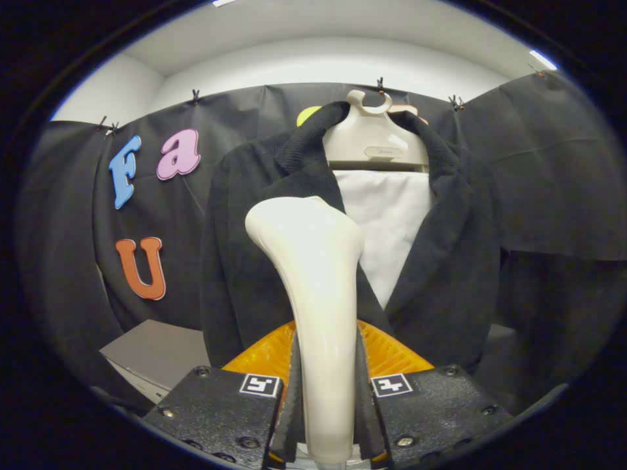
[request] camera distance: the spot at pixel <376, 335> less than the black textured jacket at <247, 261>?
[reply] Yes
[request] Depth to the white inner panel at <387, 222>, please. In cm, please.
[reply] Around 21.0 cm
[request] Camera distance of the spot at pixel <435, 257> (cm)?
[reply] Around 18.9 cm
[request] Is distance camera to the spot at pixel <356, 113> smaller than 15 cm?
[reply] No
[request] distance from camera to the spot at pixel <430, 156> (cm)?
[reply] Around 22.0 cm
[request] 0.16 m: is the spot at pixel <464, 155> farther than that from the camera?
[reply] Yes
